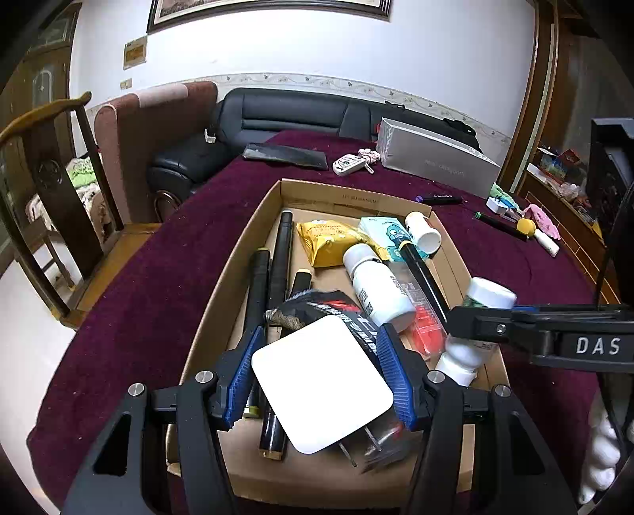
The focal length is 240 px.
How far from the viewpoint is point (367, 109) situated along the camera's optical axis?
4.056 ft

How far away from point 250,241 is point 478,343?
189 mm

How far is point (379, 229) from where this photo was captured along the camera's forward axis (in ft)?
0.84

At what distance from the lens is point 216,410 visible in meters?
0.06

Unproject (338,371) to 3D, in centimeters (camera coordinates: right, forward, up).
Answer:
(0.8, 8.6, -3.9)

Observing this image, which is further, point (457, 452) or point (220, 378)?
point (220, 378)

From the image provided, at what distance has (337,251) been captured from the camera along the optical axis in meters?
0.21

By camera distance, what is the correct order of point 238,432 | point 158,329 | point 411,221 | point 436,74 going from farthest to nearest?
1. point 436,74
2. point 411,221
3. point 158,329
4. point 238,432

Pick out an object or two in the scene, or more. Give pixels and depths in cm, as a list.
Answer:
- white plug adapter [322, 382]: 8.3 cm
- cardboard box [234, 253]: 17.4 cm
- maroon counter [131, 285]: 16.7 cm

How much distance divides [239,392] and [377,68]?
1814 mm

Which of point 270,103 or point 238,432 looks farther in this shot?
point 270,103

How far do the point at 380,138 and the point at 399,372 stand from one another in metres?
0.61

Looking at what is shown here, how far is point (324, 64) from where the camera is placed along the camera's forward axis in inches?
47.22

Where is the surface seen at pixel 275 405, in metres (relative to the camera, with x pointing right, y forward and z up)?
(-0.016, 0.080, -0.051)

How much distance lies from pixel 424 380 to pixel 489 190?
0.59 m

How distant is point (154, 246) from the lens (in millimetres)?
207

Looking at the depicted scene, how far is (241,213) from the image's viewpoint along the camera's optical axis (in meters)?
0.27

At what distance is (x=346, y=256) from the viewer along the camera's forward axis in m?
0.21
